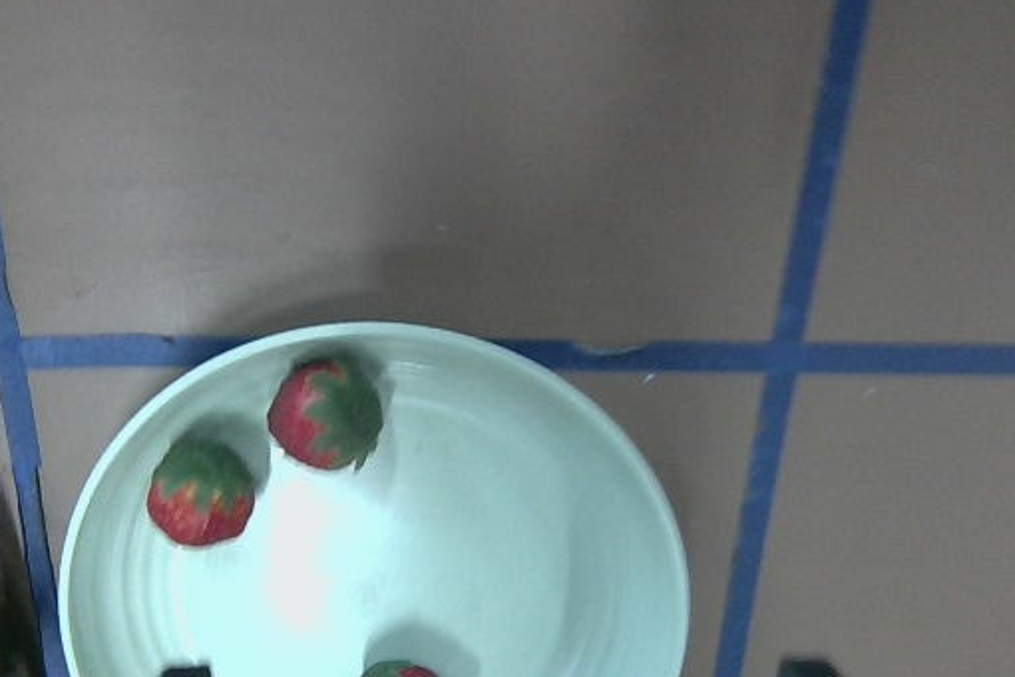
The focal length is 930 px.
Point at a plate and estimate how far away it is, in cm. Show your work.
Position in the image: (500, 550)
Edges: (60, 602), (687, 602)
Apparent size = 687 - 60 = 627 px
Physical size ≈ 19.1 cm
Depth = focal length * physical size / apparent size = 930 * 19.1 / 627 = 28.3 cm
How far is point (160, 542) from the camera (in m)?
0.293
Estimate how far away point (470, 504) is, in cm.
29.2
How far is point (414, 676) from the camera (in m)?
0.309
